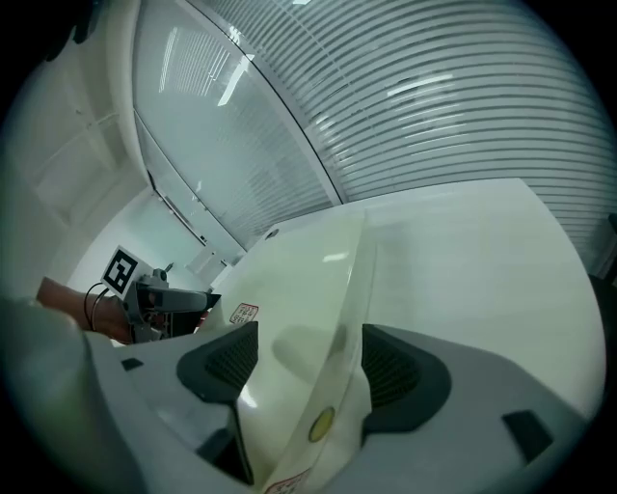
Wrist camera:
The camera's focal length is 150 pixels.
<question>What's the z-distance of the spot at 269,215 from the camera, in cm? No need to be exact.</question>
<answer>about 70 centimeters</answer>
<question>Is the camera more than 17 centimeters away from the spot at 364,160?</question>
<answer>yes</answer>
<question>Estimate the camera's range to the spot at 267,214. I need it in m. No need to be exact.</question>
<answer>about 0.71 meters</answer>
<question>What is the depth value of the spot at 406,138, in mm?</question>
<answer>about 239 millimeters</answer>
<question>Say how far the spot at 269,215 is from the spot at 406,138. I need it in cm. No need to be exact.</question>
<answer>about 63 centimeters</answer>
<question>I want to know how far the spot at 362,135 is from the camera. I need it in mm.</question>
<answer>about 285 millimeters</answer>
